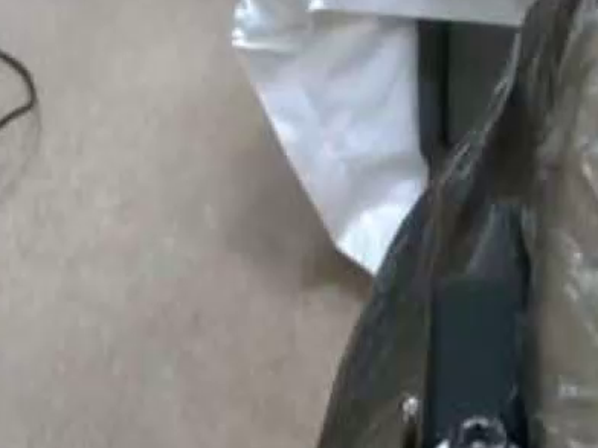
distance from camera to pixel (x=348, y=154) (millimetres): 677
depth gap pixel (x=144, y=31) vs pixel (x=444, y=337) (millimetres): 946
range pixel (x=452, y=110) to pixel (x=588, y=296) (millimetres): 753
